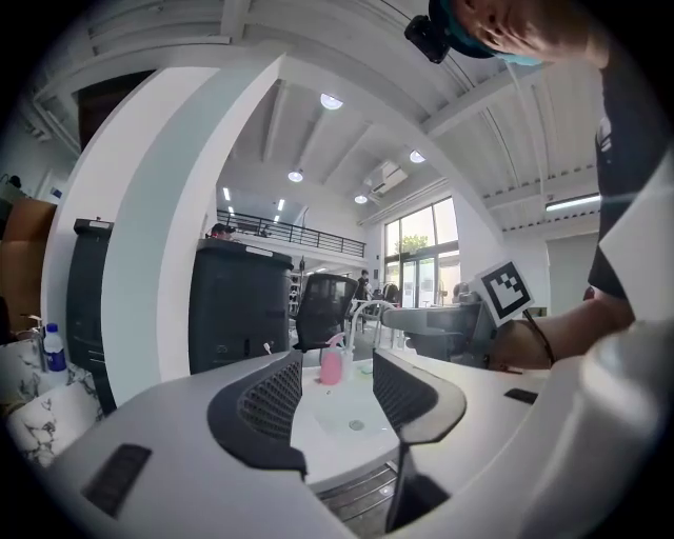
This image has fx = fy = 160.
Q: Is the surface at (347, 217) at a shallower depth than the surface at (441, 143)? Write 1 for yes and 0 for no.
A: 0
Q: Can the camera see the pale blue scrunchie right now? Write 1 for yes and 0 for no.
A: 0
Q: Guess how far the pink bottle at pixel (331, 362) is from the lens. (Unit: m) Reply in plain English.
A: It's roughly 0.570 meters from the lens.
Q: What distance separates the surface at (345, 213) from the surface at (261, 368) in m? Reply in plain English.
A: Close to 7.702 meters.
